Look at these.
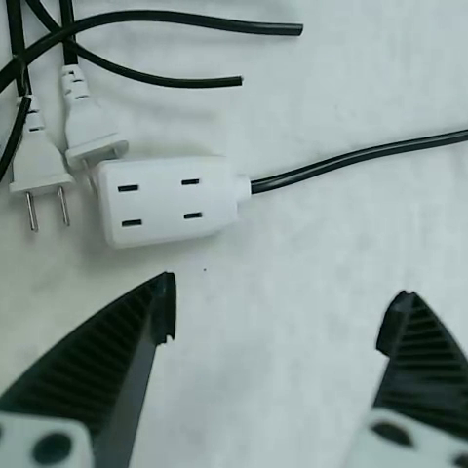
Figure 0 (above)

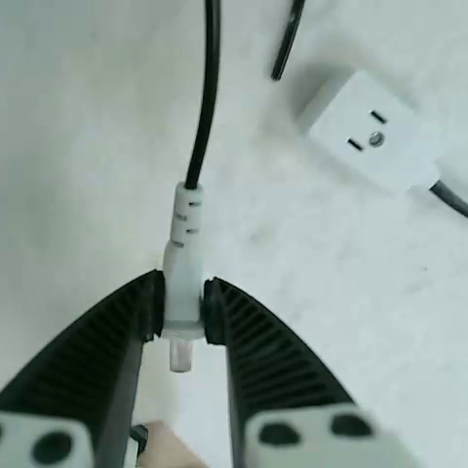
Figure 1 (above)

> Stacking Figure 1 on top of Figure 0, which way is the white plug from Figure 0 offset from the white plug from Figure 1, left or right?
left
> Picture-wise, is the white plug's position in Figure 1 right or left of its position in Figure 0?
right
